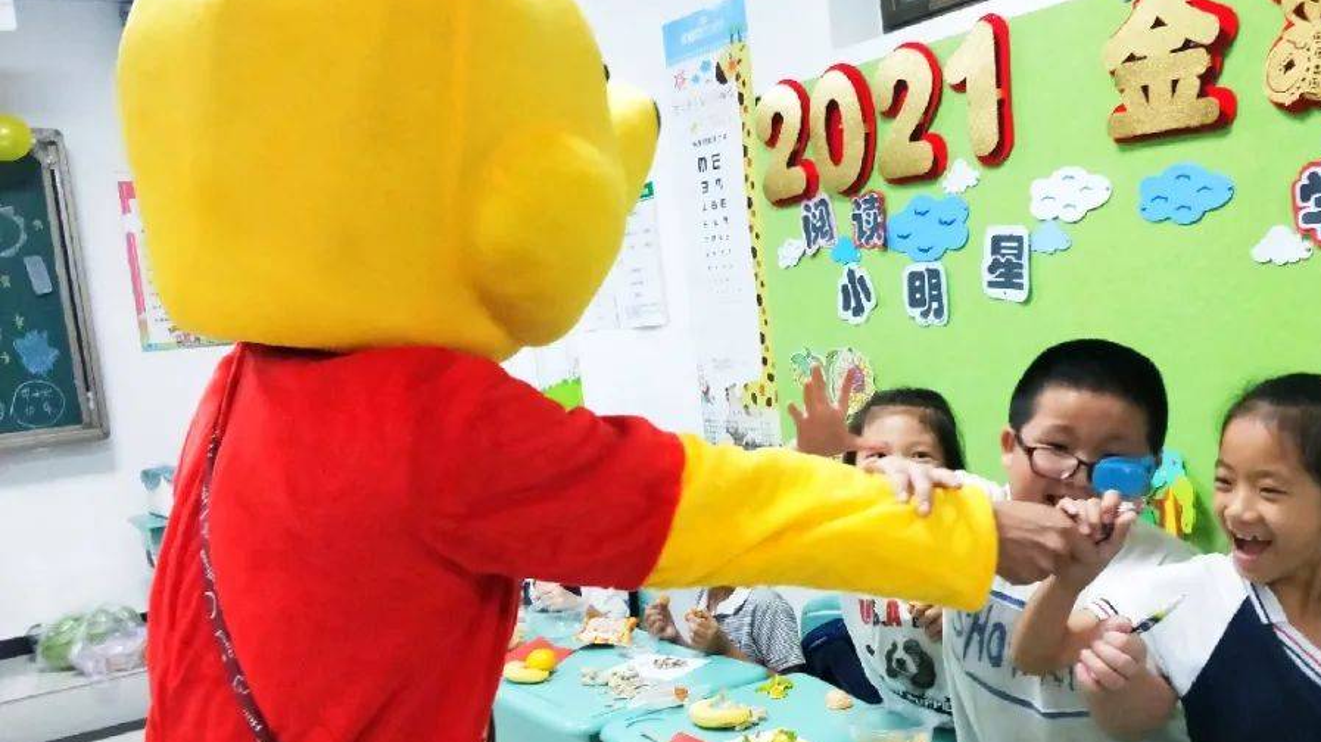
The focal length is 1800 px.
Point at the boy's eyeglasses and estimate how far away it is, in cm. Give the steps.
Position in the image: (1093, 471)
Edge pixels: (1016, 446), (1153, 480)
Size in pixels = √((1153 − 1016)² + (480 − 446)²) = 141 px
Real size ≈ 14.6 cm
Depth = focal length × real size ÷ size in pixels = 1800 × 14.6 ÷ 141 = 186.4 cm
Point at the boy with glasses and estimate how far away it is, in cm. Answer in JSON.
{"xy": [1046, 716], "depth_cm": 194.8}
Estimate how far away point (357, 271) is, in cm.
140.7
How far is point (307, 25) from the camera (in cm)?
137.6
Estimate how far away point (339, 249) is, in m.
1.40
